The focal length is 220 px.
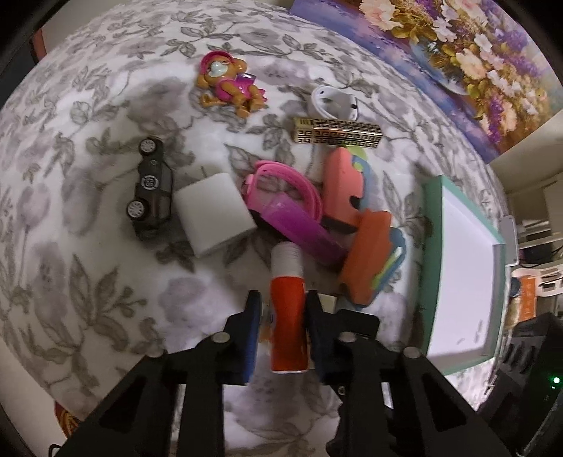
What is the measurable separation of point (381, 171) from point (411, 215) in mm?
59

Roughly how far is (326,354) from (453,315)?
10.06 inches

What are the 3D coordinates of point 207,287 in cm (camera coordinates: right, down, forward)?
(-5.0, 3.1, 13.9)

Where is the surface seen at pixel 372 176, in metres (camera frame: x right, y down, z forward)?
(0.093, -0.065, 0.197)

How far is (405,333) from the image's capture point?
18.0cm

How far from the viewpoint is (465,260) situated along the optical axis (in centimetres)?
22.9

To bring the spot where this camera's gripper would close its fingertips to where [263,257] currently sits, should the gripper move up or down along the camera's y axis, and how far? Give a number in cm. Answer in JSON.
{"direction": "up", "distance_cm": 2.3}

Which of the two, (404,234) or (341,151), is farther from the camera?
(404,234)

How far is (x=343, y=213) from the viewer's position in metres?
0.15

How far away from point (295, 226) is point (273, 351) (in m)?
0.07

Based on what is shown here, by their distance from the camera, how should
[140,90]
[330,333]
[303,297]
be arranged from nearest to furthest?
1. [330,333]
2. [303,297]
3. [140,90]

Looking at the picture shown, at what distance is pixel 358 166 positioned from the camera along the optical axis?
0.17 m

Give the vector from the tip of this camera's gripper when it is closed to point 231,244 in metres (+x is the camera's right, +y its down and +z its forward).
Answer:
(-0.034, -0.033, 0.018)

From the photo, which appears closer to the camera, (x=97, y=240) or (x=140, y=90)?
(x=97, y=240)

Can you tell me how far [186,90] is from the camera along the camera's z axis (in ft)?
0.51

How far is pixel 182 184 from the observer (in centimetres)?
14.5

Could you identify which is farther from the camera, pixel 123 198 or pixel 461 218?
pixel 461 218

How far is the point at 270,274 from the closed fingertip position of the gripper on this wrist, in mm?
26

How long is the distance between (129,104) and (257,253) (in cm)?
19.2

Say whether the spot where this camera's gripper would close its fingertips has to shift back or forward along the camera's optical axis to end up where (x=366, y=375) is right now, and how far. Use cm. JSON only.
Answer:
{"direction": "back", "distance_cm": 7.4}

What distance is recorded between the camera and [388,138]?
217 mm

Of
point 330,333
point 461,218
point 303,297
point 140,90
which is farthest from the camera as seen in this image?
point 461,218

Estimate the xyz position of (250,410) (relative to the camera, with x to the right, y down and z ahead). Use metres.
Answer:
(-0.024, 0.131, 0.129)

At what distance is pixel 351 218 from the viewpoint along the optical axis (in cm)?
15.6

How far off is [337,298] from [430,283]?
0.11m

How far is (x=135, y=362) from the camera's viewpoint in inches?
4.45

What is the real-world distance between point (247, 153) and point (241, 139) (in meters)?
0.01
